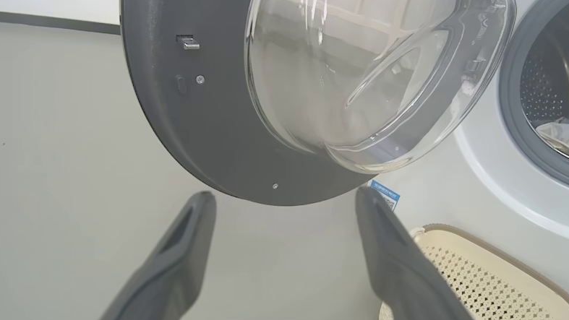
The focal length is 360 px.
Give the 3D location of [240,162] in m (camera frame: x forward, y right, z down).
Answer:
(0.367, -0.045, 0.003)

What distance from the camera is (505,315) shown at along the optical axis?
601 mm

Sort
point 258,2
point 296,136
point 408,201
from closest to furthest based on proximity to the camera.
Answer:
point 258,2, point 296,136, point 408,201

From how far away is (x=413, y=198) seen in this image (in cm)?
65.8

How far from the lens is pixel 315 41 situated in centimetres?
28.9

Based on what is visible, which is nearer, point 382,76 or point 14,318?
point 382,76

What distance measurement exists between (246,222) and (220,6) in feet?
1.73

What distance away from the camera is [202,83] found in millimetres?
293

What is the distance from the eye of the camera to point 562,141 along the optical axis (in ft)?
1.83

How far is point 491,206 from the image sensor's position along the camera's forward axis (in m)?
0.57

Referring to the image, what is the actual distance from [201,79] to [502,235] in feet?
1.80

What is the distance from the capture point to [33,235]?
0.62 metres

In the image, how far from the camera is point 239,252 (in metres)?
0.67

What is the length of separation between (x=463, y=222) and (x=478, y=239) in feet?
0.12

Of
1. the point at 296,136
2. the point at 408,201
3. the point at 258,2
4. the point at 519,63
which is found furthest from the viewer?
the point at 408,201

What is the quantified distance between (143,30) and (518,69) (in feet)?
1.62

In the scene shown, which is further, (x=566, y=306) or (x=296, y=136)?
(x=566, y=306)

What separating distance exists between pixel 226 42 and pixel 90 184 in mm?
600

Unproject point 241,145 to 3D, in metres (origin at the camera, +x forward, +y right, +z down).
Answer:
(0.353, -0.042, -0.015)

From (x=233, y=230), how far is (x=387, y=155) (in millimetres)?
431

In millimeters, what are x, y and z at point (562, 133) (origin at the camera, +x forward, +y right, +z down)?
(562, 461, -42)

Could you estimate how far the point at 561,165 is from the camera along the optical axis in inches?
19.87

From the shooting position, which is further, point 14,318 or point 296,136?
point 14,318
